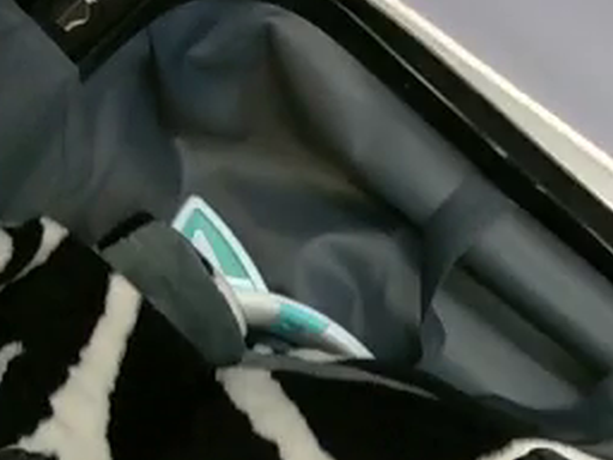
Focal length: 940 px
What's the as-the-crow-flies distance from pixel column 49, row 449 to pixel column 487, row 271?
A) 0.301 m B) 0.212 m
B) 0.212 m
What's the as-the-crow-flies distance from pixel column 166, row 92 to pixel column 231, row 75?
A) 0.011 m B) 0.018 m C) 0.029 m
C) 0.029 m
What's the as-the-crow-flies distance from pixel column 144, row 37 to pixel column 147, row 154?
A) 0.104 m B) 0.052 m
B) 0.052 m
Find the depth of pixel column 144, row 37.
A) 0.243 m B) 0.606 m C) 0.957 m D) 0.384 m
D) 0.384 m
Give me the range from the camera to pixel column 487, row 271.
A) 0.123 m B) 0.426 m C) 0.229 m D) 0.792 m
B) 0.426 m
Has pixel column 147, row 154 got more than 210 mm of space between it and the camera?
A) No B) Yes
B) Yes
